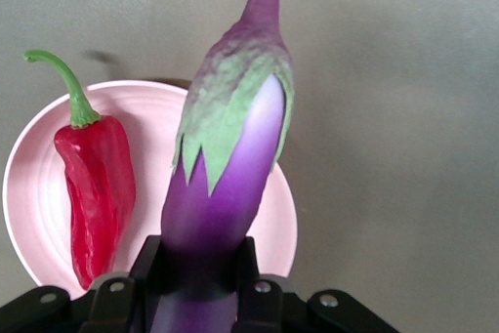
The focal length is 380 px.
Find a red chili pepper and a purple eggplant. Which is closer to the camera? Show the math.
Red chili pepper: at (98, 188), depth ≈ 23.4 cm
Purple eggplant: at (229, 174), depth ≈ 11.7 cm
Comparison: 11.7 < 23.4
Closer: purple eggplant
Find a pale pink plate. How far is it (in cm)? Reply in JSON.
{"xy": [33, 185], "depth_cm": 26.8}
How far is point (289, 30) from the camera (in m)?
0.229
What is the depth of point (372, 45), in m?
0.226
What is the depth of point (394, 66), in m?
0.228
